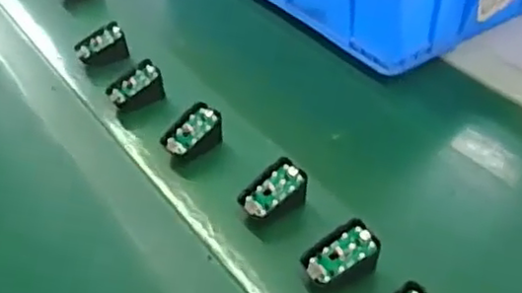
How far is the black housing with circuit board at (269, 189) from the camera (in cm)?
65.1
